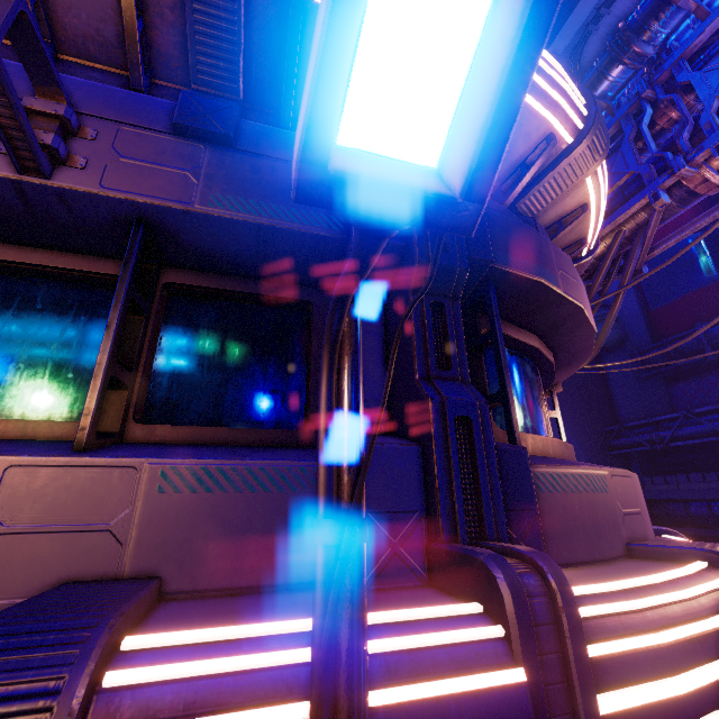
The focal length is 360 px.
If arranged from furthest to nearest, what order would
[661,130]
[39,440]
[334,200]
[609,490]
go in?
[661,130], [609,490], [39,440], [334,200]

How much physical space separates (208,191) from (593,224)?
5.08 meters

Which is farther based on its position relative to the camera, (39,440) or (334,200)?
(39,440)

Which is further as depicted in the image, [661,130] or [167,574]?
[661,130]

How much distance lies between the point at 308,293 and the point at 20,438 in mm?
2171

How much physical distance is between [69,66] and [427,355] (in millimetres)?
3614

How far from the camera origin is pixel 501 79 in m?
0.62

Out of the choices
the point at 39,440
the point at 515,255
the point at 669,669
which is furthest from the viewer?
the point at 515,255

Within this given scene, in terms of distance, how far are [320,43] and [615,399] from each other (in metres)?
39.1

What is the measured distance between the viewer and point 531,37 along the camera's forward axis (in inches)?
23.2

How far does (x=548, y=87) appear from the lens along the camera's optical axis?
3453 millimetres

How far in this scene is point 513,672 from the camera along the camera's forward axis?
4.11 ft

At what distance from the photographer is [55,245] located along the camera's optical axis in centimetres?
265

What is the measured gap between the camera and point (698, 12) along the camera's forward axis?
707 centimetres

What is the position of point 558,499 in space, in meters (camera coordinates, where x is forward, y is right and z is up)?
(2.55, 1.41, -0.99)

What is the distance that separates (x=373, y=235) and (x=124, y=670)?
55.4 inches

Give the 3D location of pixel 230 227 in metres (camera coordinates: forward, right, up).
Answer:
(2.65, -0.95, 0.97)

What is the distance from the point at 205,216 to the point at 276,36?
66.0 inches

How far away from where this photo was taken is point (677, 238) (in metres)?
8.39

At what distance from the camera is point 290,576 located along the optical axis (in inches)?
74.7

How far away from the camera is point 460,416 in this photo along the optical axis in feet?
7.17

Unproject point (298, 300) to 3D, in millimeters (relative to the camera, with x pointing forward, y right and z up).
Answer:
(3137, -534, 515)

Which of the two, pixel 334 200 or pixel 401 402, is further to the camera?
pixel 401 402
